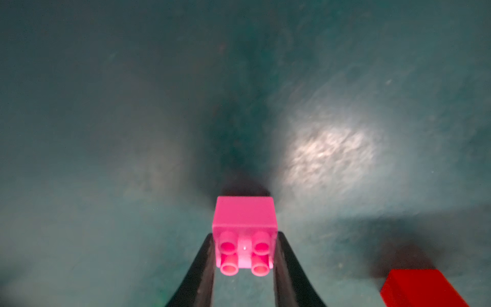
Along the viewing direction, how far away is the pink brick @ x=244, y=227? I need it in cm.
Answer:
In this image, the depth of the pink brick @ x=244, y=227 is roughly 8 centimeters.
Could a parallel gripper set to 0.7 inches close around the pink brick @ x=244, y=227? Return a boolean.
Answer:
false
